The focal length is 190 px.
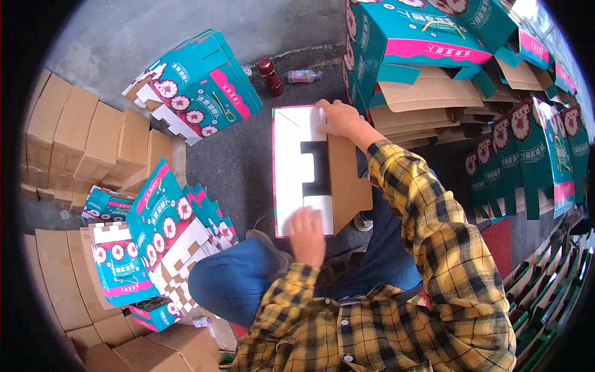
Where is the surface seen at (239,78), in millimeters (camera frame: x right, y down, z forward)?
(-303, -447, 672)

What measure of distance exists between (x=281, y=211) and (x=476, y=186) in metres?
0.898

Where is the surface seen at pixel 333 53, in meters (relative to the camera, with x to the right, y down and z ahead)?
(0.112, -0.683, 0.815)

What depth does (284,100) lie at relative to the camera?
89.6 centimetres

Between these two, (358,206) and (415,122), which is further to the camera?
(415,122)

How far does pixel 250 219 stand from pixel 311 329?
2.069 feet

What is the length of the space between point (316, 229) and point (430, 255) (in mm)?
233

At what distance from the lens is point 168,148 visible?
943mm

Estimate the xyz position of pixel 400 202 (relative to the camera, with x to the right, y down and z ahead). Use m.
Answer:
(0.138, 0.027, 0.272)

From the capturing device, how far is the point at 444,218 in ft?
0.690

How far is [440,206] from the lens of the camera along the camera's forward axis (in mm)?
215

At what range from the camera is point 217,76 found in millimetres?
618

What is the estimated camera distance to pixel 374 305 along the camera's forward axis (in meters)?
0.287

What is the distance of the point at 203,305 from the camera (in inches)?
12.82

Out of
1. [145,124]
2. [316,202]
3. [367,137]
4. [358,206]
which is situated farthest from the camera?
[145,124]

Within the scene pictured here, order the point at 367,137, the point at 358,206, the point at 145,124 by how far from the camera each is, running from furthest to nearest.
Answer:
the point at 145,124 > the point at 358,206 > the point at 367,137

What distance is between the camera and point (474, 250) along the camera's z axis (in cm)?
15.8

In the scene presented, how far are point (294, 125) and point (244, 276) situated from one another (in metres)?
0.401

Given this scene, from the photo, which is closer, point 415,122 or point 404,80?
point 404,80

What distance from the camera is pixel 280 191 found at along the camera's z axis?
0.451 metres

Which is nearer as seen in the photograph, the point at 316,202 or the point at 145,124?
the point at 316,202

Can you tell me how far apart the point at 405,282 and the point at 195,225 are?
2.399ft

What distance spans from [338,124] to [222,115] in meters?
0.713
